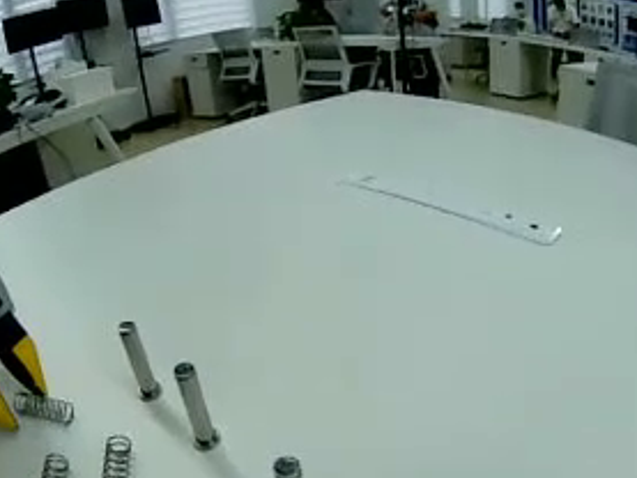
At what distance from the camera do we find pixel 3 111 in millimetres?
1937

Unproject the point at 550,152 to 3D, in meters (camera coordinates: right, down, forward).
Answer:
(0.401, -0.165, 0.769)

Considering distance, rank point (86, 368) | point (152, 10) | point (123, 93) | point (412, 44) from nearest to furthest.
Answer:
point (86, 368) → point (123, 93) → point (412, 44) → point (152, 10)

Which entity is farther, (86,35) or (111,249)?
(86,35)

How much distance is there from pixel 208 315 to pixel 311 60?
12.230 ft

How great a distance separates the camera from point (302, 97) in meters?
3.96

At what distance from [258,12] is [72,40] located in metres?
2.23

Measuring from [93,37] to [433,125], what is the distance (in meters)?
4.48

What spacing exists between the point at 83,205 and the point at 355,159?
423mm

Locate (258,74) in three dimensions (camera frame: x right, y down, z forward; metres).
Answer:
(-0.513, -1.528, 4.257)

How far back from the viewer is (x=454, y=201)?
574 mm

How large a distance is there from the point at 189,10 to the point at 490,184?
16.827 ft

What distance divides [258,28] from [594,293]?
5138 mm

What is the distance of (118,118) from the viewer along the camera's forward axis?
15.097 ft

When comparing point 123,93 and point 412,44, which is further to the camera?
point 412,44

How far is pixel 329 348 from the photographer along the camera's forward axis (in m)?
0.34

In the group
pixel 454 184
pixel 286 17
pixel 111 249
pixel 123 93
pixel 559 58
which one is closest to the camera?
pixel 111 249

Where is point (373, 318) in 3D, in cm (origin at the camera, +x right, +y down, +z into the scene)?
(4.3, 6.1, 37.0)

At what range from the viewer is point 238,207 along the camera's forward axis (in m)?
0.60

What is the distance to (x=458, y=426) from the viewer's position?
0.27 metres

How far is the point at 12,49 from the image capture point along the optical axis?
3.48 m

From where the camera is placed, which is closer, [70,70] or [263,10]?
[70,70]

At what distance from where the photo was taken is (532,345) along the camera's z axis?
0.33 meters
